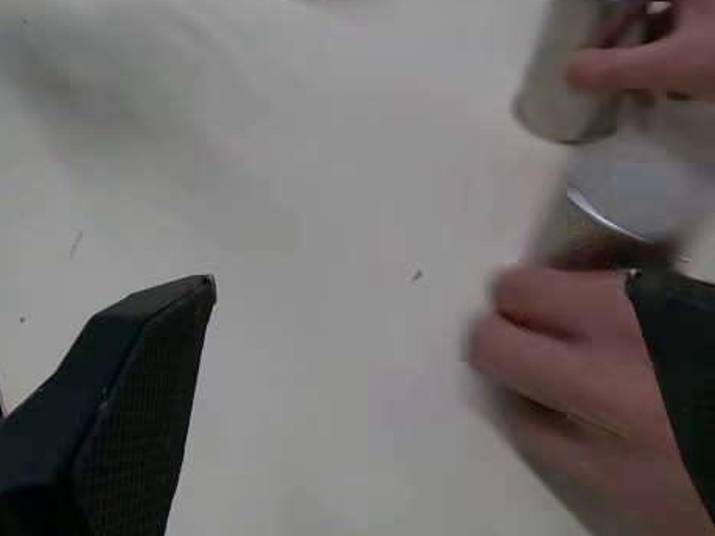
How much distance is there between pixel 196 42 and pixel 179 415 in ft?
1.114

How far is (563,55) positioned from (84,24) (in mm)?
298

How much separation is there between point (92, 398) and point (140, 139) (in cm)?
27.9

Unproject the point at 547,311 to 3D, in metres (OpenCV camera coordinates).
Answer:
(0.058, 0.013, 0.187)

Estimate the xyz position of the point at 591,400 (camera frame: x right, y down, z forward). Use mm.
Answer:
(64, 36, 168)

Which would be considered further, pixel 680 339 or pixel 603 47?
pixel 603 47

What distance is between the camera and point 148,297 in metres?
0.088

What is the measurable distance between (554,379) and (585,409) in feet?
0.038

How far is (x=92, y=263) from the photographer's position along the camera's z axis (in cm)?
26.9

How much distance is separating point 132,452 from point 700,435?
2.86 inches

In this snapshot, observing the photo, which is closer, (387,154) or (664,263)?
(664,263)

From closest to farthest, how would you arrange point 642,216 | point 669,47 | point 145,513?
point 145,513, point 642,216, point 669,47

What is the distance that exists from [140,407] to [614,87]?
26.8 centimetres

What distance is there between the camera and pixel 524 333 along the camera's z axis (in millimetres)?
194

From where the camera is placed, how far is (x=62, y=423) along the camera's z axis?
0.062 m

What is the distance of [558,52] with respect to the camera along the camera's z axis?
0.952ft

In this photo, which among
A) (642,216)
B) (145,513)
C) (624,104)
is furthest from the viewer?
(624,104)

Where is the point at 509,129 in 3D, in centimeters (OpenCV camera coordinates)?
(8.1, -7.4, 32.5)

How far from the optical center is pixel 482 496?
208mm

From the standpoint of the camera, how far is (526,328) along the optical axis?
0.197 meters

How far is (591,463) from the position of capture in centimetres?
18.1

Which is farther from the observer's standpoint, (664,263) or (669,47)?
(669,47)

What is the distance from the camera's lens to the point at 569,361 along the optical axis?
17.7 cm
